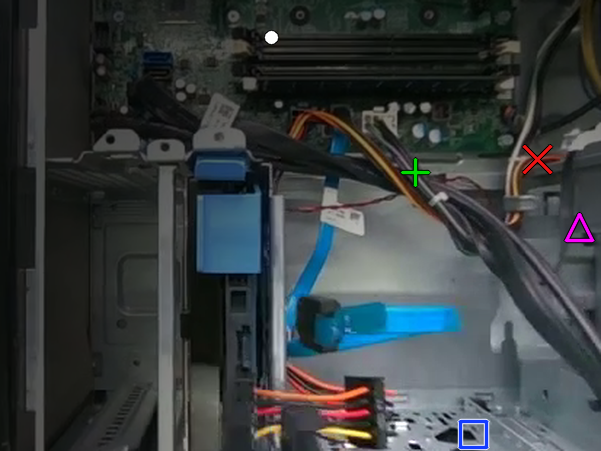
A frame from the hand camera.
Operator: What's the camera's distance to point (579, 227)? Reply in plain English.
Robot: 28.9cm from the camera.
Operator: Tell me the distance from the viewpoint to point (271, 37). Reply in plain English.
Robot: Looks like 32.1cm.
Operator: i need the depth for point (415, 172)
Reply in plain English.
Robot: About 28.4cm.
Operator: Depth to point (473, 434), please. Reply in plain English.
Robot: 31.1cm from the camera.
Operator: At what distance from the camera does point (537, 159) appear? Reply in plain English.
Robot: Approximately 32.4cm.
